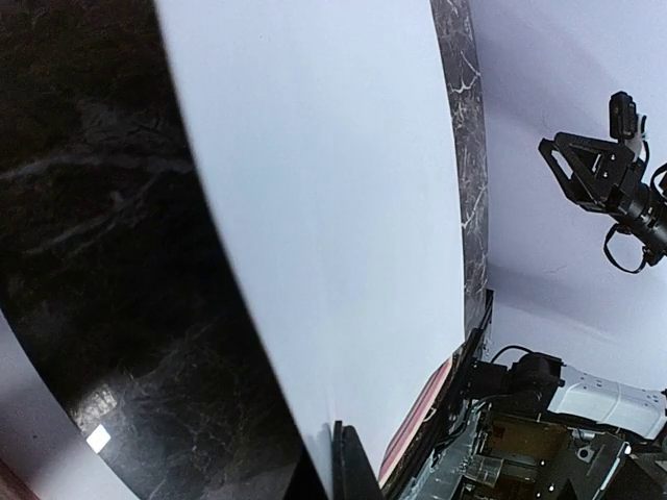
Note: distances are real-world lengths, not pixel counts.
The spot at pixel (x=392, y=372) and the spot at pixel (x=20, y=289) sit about ten inches from each other.
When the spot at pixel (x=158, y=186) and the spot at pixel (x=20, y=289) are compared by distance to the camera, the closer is the spot at pixel (x=20, y=289).
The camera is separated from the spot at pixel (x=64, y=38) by three inches.
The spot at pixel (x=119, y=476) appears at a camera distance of four inches.
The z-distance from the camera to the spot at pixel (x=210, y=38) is four inches.
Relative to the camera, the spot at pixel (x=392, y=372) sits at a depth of ten inches.
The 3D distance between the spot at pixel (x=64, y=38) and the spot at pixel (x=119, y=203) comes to two inches.
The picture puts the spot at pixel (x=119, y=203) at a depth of four inches.
